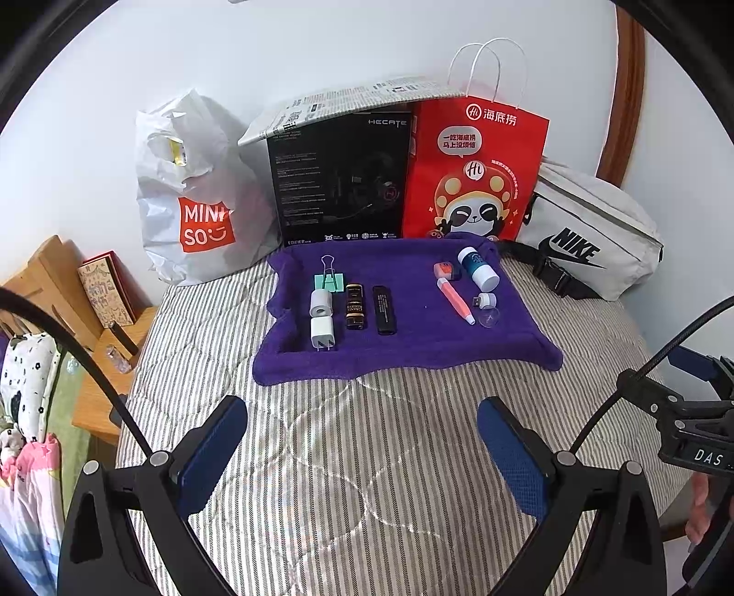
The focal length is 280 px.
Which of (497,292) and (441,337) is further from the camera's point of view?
(497,292)

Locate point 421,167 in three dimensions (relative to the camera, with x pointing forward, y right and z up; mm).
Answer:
(373, 89, 227)

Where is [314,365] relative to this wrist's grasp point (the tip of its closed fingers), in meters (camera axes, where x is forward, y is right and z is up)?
(0.172, -0.053, -0.017)

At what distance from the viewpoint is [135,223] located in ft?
1.52

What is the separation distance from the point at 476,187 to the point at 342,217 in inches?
8.97

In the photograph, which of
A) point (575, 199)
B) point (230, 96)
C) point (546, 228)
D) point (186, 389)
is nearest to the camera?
point (186, 389)

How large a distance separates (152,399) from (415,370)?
0.35 metres

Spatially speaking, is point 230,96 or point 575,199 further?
point 575,199

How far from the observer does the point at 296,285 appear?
391 millimetres

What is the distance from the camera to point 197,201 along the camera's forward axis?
29.2 cm

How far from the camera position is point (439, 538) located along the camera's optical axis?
0.659 feet

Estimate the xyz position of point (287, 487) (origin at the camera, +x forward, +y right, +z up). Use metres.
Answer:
(0.239, -0.075, -0.170)

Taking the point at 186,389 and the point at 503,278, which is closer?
the point at 186,389

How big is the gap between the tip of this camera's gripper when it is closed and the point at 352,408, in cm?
18.0

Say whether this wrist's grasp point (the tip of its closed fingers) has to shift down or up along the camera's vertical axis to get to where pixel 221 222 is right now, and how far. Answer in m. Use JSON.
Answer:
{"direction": "up", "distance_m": 0.165}

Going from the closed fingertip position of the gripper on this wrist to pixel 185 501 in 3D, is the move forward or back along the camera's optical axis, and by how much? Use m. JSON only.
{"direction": "back", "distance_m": 0.076}

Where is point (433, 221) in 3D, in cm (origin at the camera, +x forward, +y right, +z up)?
(43.9, 11.8, 16.1)

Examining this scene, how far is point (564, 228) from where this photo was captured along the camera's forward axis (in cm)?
39.8

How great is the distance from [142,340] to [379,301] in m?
0.62

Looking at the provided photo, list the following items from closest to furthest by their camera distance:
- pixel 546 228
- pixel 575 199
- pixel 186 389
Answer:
pixel 186 389 → pixel 575 199 → pixel 546 228

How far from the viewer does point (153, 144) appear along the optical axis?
0.21 m

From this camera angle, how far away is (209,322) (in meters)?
0.38

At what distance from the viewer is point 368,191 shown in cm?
41.2

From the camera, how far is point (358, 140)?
1.134ft

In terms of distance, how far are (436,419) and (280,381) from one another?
7.19 inches

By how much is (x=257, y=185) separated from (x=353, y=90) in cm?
21.3

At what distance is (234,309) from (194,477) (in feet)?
1.20
